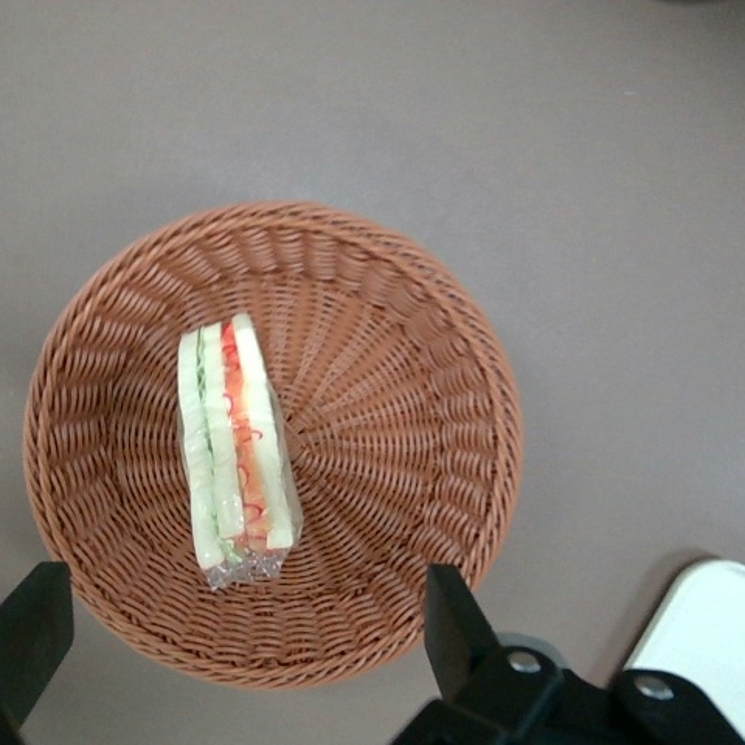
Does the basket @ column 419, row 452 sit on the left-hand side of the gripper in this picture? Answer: Nope
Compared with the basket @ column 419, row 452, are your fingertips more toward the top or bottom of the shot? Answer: Bottom
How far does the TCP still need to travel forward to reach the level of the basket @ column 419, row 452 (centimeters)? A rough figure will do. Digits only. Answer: 23
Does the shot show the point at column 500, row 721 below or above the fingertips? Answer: Below
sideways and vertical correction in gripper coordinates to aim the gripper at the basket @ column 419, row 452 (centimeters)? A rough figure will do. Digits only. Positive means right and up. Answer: 9, -3
